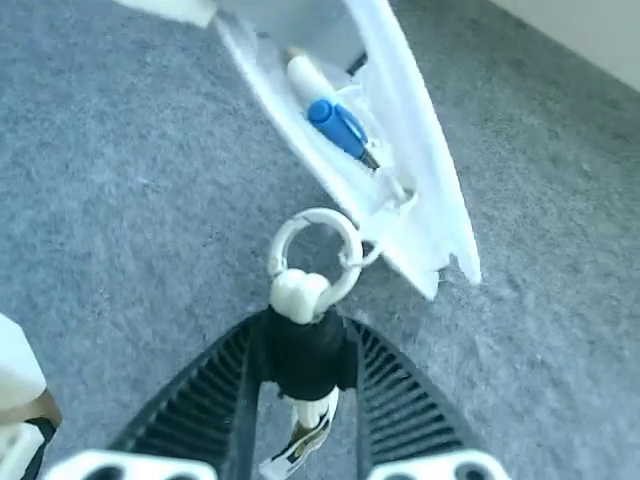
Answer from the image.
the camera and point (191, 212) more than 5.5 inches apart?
yes

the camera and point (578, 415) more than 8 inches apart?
yes

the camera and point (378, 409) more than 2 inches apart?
yes

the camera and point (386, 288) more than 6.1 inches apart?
yes

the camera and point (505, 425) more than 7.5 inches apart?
yes

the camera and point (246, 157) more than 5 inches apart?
yes

